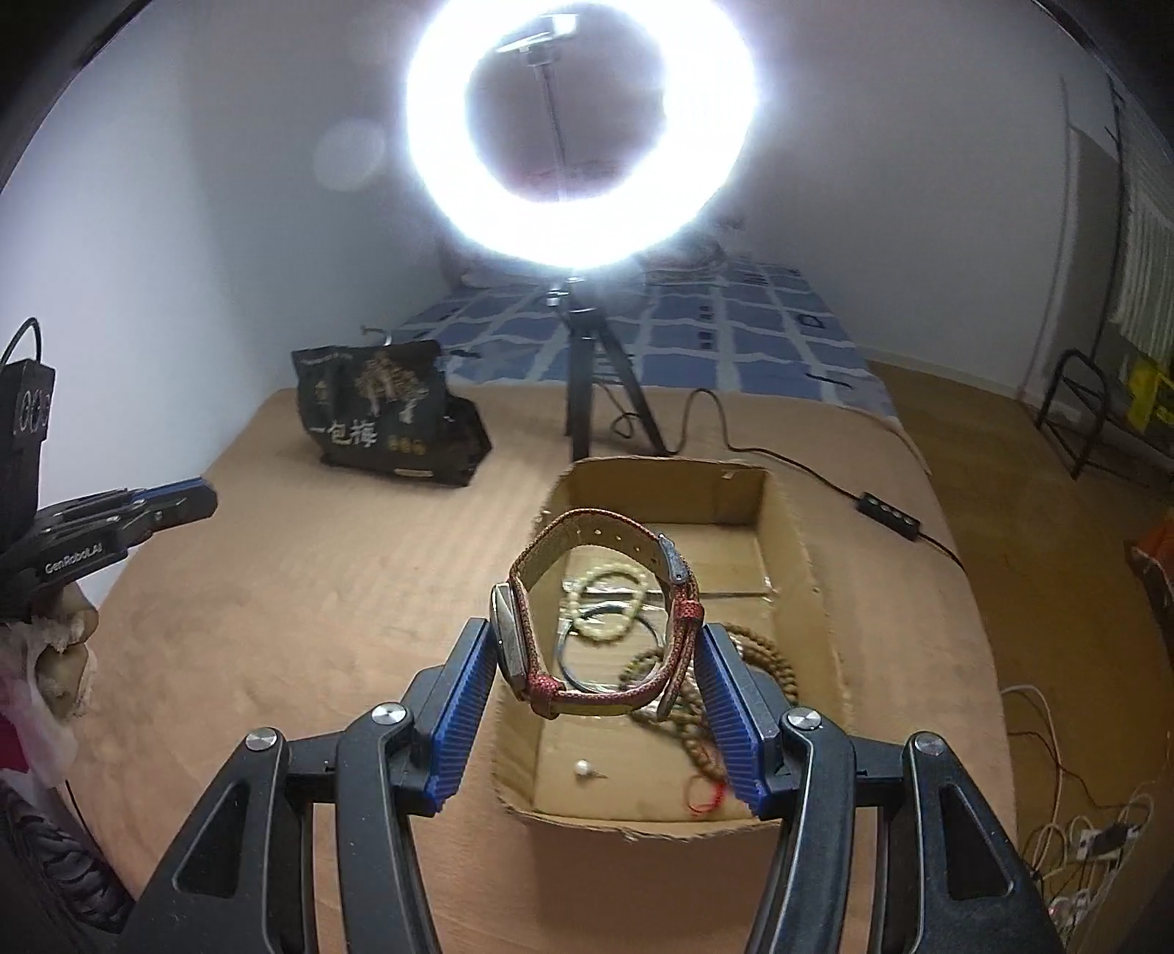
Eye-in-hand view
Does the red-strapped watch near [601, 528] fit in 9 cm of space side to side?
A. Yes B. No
A.
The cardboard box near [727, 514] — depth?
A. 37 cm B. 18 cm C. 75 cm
A.
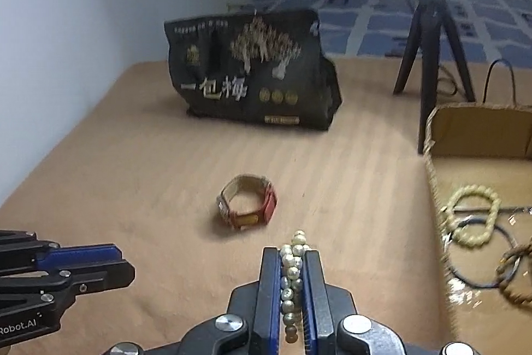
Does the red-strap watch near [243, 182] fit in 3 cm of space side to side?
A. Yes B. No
B.
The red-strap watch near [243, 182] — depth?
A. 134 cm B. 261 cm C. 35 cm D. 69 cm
C.
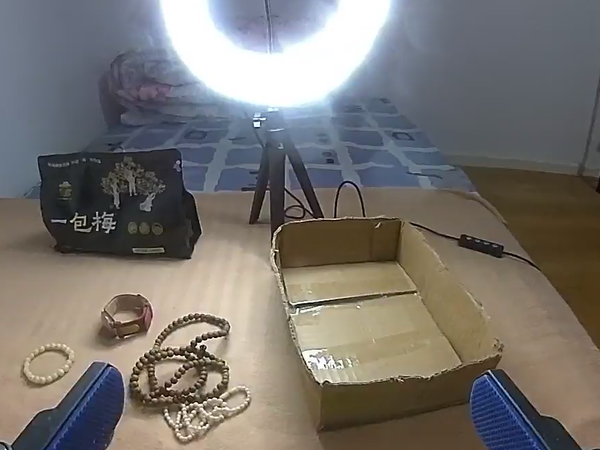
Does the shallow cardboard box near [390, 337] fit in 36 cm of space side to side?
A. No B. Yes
B.
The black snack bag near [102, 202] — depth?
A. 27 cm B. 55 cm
B.
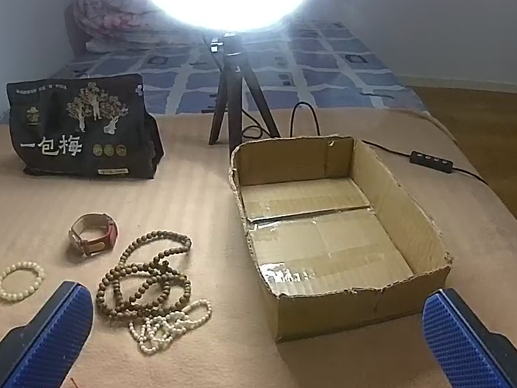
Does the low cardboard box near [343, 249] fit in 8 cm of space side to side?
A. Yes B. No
B.
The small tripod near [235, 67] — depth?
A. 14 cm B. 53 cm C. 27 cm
B.
